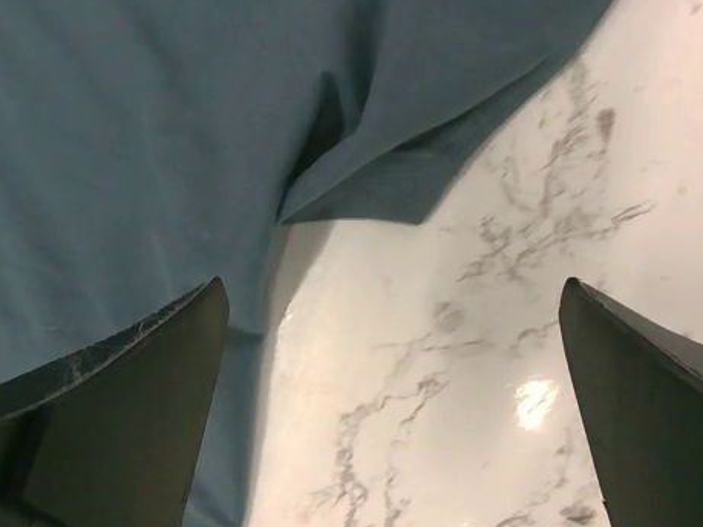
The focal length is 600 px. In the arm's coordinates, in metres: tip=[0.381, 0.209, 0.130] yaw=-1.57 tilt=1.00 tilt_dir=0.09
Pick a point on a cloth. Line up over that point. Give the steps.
Cloth: pixel (183, 49)
Going straight down, the gripper lands at: (431, 297)
Gap right in the picture ~ -0.118 m
Gap up in the picture ~ 0.119 m
Picture right, in the arm's axes = (cos(yaw), sin(yaw)) = (cos(-1.57), sin(-1.57)) = (0.001, -1.000)
Picture up, in the arm's axes = (-sin(yaw), cos(yaw)) = (1.000, 0.001)
Move = gap right * picture right + gap up * picture up = -0.118 * (0.001, -1.000) + 0.119 * (1.000, 0.001) = (0.119, 0.118) m
Target = tip + move = (0.381, 0.209) + (0.119, 0.118) = (0.500, 0.327) m
Length of the move = sqrt(0.119**2 + 0.118**2) = 0.168 m
Lined up before the move (within 0.02 m)? 0.168 >= 0.02, so no
